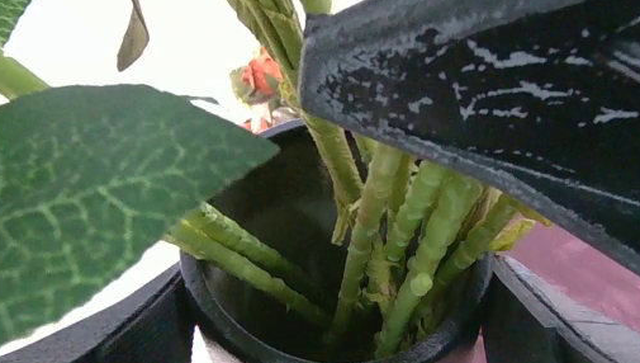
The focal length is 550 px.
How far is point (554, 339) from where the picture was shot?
91 mm

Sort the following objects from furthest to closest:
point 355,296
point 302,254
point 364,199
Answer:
point 302,254, point 355,296, point 364,199

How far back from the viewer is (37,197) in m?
0.07

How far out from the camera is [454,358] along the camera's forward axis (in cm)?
11.2

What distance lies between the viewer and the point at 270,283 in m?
0.12

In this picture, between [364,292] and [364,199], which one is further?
[364,292]

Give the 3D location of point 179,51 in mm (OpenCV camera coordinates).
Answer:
(-119, -110, 474)

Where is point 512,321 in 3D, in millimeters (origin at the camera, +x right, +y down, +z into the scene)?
(41, 30, 115)

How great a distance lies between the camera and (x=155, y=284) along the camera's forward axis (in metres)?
0.12

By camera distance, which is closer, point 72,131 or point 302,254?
point 72,131

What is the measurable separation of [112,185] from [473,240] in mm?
65

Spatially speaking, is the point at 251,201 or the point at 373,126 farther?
the point at 251,201

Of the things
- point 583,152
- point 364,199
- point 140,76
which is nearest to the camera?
point 583,152

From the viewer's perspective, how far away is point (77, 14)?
50.5 centimetres

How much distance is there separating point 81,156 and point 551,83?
0.06 metres

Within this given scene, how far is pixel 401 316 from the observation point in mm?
118

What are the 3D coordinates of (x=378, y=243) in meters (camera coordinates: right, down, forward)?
(0.012, 0.012, 0.109)

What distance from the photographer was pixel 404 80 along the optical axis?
67 mm

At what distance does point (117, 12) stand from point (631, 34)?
51.9 cm

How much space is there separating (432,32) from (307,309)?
0.09m

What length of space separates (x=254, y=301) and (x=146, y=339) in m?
0.04

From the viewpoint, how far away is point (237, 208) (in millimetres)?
138
